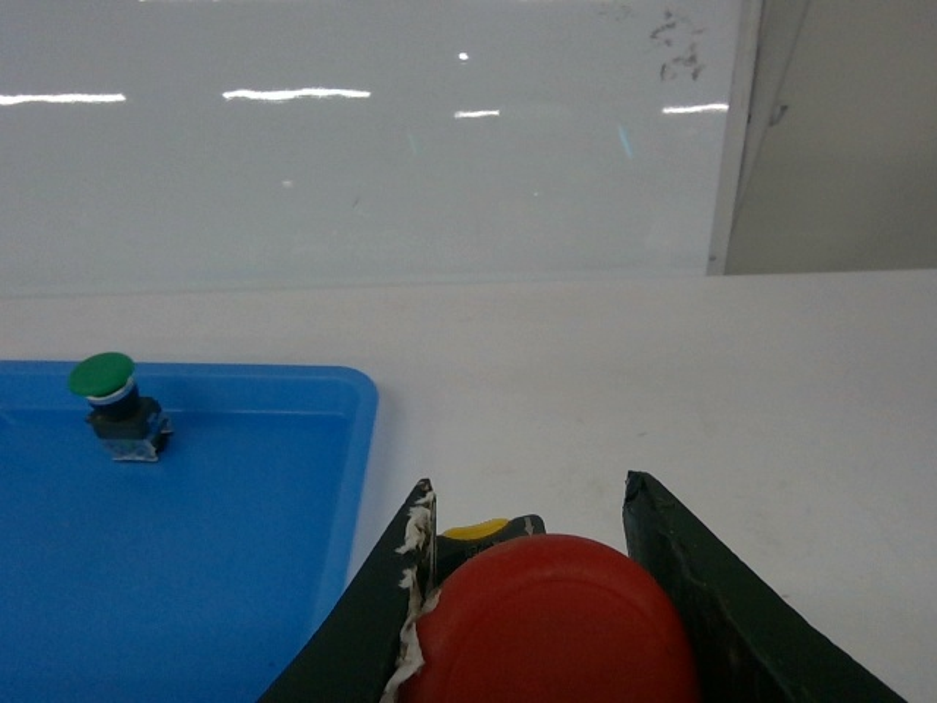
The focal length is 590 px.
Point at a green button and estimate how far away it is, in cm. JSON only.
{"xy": [103, 374], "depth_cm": 35.6}
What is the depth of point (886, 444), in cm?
42.7
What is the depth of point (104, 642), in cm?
31.4
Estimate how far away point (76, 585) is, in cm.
33.7
